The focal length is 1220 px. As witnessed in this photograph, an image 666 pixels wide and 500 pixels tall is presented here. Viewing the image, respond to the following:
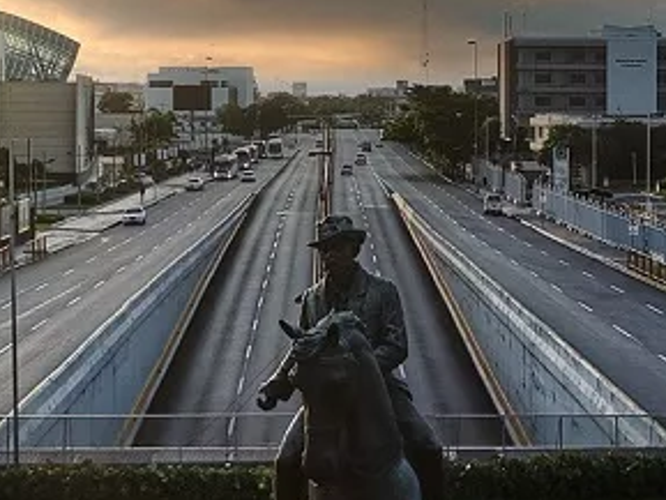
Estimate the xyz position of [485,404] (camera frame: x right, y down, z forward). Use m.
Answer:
(5.96, 5.99, 47.59)

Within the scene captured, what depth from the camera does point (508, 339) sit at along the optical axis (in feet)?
168

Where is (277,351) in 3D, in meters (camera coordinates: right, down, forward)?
(-2.46, 4.54, 55.39)

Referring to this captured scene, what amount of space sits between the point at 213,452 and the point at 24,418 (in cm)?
513

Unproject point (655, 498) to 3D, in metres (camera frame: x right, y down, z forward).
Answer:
(7.34, 5.63, 27.70)

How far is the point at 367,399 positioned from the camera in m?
14.3

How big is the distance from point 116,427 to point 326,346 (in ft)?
81.6

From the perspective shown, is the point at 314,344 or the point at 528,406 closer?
the point at 314,344

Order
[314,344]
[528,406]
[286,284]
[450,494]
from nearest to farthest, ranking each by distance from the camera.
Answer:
[314,344]
[450,494]
[528,406]
[286,284]

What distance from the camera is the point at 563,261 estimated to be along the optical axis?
7725 cm

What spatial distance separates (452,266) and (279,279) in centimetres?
1182

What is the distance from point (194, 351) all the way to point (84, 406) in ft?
54.9

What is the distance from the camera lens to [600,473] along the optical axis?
27685 millimetres

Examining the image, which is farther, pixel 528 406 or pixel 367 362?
pixel 528 406

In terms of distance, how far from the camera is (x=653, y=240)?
7233cm

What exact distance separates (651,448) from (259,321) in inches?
1377

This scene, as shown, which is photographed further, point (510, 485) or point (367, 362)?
point (510, 485)

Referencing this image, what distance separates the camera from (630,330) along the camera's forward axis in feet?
174

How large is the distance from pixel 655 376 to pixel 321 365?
32307 millimetres

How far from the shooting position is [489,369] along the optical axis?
52.3 meters

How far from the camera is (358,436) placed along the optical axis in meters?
14.2

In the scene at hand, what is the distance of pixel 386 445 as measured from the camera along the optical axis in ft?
47.2

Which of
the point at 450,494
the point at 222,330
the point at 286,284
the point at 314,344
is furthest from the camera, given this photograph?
the point at 286,284
